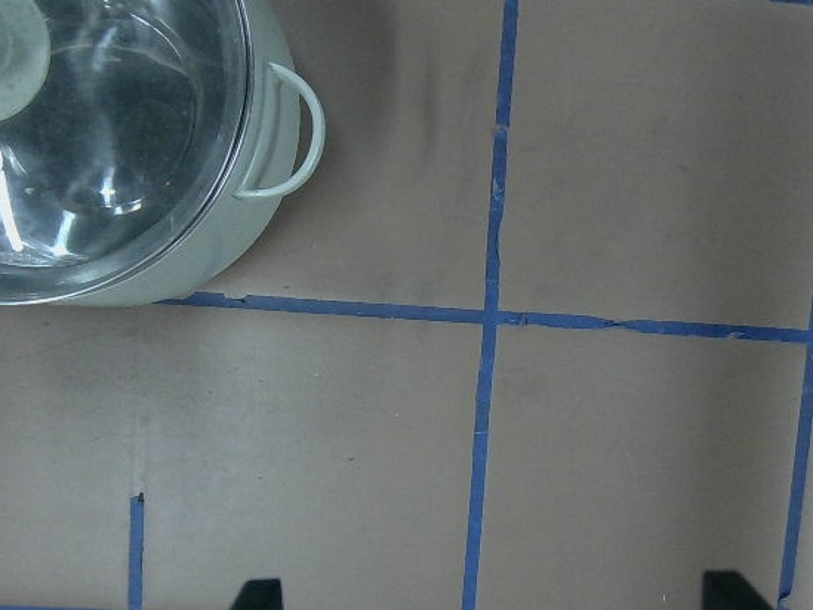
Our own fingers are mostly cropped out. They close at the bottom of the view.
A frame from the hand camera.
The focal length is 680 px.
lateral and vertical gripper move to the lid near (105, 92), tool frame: 215mm left, 185mm up.
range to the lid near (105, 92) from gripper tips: 394mm.
